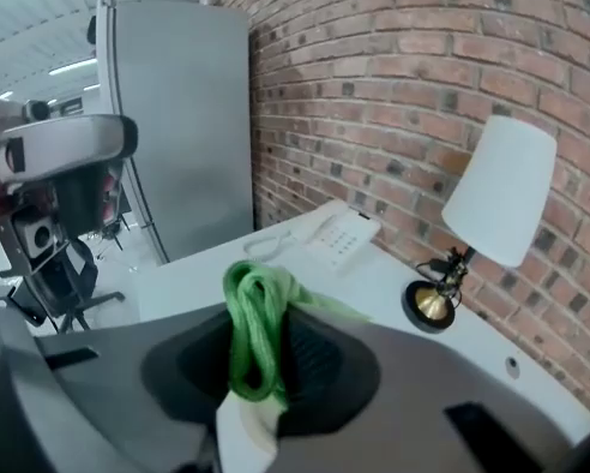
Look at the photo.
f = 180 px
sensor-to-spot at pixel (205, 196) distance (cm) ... 72.5
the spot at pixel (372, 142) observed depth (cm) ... 42.3
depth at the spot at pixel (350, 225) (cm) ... 50.6
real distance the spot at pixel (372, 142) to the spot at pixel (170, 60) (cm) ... 69.4
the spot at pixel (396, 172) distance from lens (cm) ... 41.3
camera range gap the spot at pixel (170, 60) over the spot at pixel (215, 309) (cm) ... 25.2
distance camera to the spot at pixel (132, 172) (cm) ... 45.8
